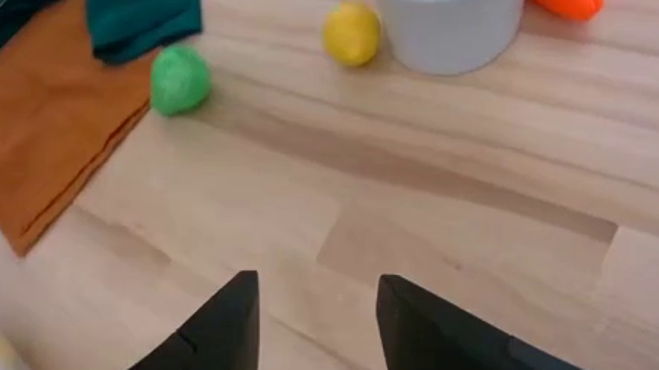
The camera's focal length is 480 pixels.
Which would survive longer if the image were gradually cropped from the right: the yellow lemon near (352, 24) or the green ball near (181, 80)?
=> The green ball
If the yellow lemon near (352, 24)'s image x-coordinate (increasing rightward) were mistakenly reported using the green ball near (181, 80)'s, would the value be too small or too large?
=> Too small
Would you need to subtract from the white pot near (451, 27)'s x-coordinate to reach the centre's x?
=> Yes
